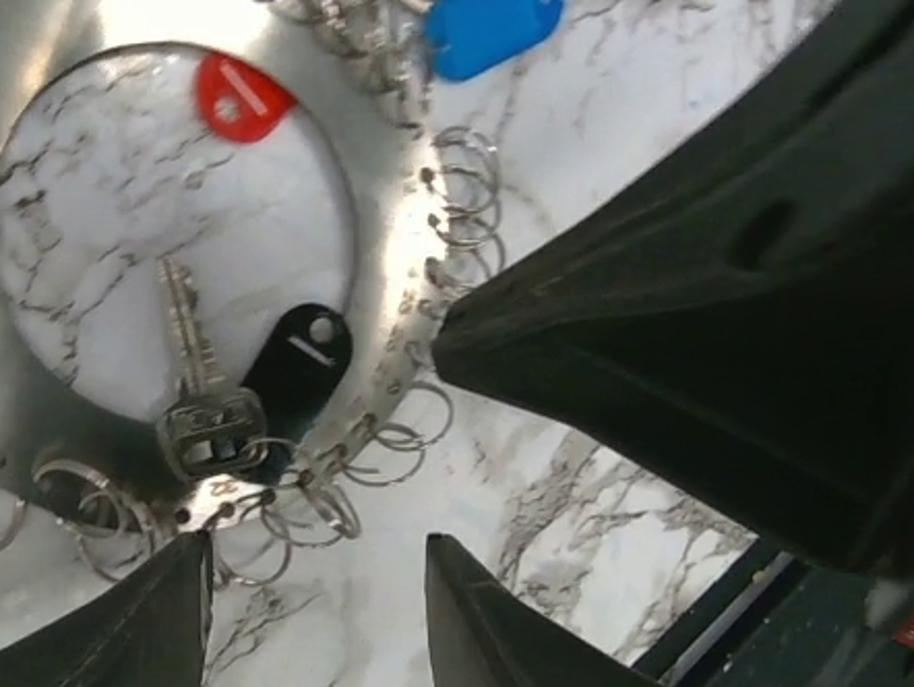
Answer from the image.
Q1. After going 0.2 meters forward, am I still short of the blue tag at pixel (x=503, y=11)?
A1. No.

Q2. pointing line of jaws within 0.05 meters of the red tag at pixel (x=242, y=104)
A2. Yes.

Q3. Looking down the gripper's axis, how far ahead of the tips is the silver key at pixel (x=214, y=431)? Tell me briefly.
A3. Around 0.049 meters forward.

Q4. To get my fingers lined up with the silver key at pixel (x=214, y=431), which way and how far do I move sideways? Answer in a sentence.
A4. I'd say 0.027 meters left.

Q5. does the tool need to go right to center on the blue tag at pixel (x=503, y=11)
A5. Yes.

